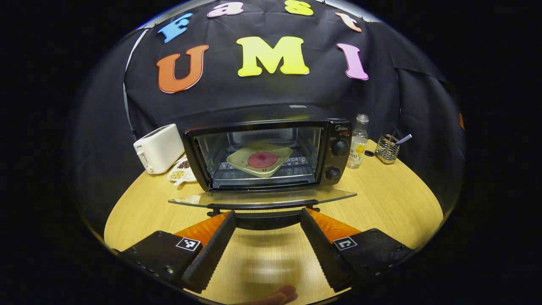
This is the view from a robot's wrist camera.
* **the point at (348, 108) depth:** 58.0 cm
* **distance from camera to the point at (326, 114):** 27.0 cm
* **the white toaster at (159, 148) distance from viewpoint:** 36.5 cm
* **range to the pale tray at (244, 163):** 34.0 cm
